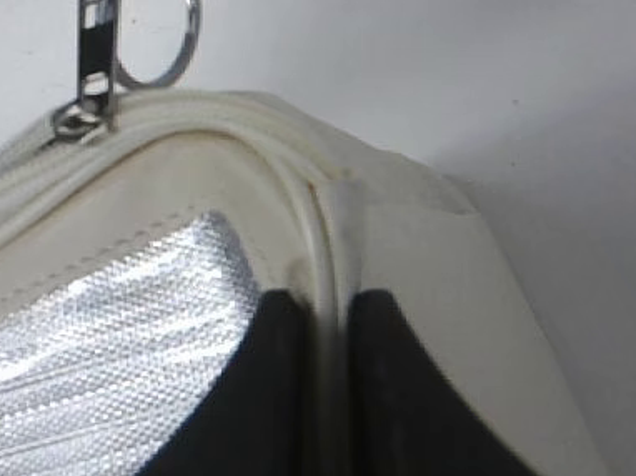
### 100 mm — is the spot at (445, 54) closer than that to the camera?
no

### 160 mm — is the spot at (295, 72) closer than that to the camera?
no

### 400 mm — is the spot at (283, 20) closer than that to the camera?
yes

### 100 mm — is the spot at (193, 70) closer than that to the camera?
no

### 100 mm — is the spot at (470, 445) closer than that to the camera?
yes

